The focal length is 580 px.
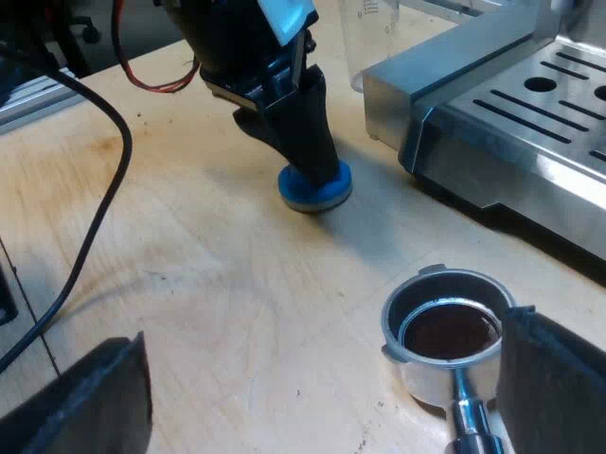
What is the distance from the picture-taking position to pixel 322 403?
0.28 metres

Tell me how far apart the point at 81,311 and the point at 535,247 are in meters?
0.27

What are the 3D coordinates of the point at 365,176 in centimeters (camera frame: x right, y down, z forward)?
(3.8, -4.3, 40.4)

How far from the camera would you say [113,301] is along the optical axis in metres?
0.35

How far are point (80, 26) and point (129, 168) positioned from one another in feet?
7.09

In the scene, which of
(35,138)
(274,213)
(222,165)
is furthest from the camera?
(35,138)

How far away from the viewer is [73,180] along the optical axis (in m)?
0.45

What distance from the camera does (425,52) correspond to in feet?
1.38

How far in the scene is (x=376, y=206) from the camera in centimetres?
37.9

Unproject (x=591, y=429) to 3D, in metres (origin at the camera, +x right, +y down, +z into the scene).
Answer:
(0.038, 0.026, 0.079)

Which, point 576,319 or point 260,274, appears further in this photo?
point 260,274

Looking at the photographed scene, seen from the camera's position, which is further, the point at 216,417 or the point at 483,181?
the point at 483,181

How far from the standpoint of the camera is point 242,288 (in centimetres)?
33.9

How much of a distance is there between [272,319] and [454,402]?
112mm

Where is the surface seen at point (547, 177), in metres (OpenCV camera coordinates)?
(0.121, -0.031, 0.298)

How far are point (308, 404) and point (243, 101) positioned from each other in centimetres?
15.6

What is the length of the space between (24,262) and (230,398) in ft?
0.61

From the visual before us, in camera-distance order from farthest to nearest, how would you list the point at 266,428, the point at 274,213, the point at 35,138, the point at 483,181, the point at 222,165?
the point at 35,138 > the point at 222,165 > the point at 274,213 > the point at 483,181 > the point at 266,428

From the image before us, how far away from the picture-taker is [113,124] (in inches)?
19.80

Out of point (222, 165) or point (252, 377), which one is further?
point (222, 165)

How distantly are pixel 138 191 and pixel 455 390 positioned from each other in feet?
0.91

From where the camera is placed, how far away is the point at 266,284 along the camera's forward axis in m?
0.34

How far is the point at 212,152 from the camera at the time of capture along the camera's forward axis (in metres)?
0.45
